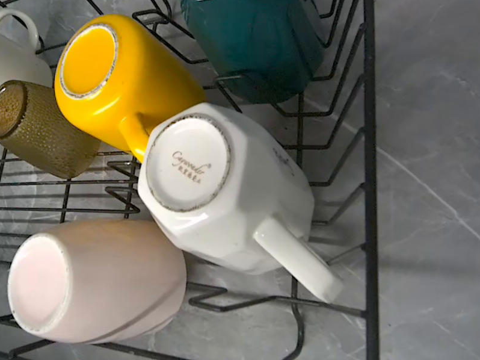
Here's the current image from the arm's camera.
What does the cream mug at 95,283 measure lengthwise? A rough figure will do.
=> 12 cm
Estimate the camera's range to the cream mug at 95,283. A rough figure will do.
=> 24 cm
